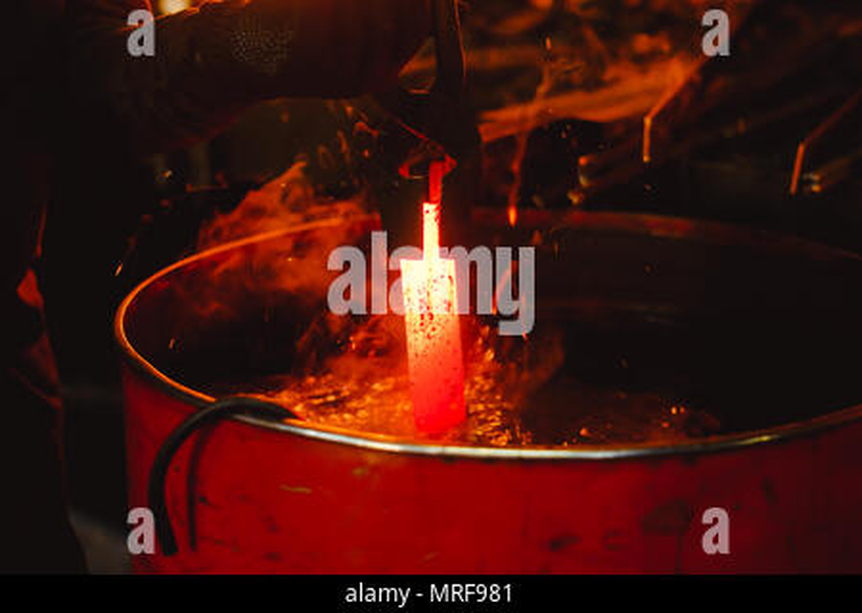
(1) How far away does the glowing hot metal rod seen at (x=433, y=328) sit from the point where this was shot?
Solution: The camera is 86.1 cm from the glowing hot metal rod seen at (x=433, y=328).
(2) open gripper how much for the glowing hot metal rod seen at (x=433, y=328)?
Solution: It measures about 3.7 cm.
